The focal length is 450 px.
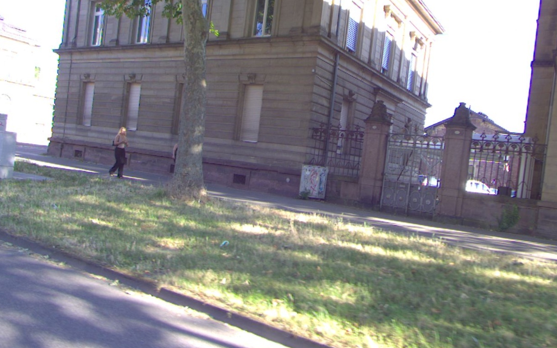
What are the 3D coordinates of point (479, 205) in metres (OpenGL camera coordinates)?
(5.68, -0.86, -12.36)

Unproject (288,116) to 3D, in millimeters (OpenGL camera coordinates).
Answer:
(361, 1966, -16040)

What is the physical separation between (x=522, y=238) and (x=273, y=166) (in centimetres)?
840

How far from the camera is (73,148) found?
23.2 metres

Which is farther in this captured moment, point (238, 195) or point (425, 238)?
point (238, 195)

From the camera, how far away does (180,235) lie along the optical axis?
7307 mm

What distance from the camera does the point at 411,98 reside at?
23.4 meters

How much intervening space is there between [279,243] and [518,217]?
25.6 feet

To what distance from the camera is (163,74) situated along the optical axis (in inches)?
780

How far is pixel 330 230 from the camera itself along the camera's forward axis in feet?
28.7

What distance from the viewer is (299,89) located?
1577 cm

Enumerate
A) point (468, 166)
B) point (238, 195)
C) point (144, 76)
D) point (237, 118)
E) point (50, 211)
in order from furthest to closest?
1. point (144, 76)
2. point (237, 118)
3. point (238, 195)
4. point (468, 166)
5. point (50, 211)

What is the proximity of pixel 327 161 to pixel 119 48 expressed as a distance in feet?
38.2

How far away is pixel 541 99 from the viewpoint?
15349mm

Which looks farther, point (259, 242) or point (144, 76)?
point (144, 76)

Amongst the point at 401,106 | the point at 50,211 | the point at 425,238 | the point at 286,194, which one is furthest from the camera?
the point at 401,106

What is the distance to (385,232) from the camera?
937cm

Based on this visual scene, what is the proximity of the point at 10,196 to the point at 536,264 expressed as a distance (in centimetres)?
1033

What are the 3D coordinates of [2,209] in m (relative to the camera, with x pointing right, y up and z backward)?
(-4.74, -0.60, -8.04)

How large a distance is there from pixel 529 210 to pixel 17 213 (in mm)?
11732

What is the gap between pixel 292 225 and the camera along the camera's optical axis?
858cm

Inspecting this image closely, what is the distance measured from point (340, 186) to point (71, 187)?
7.96 metres
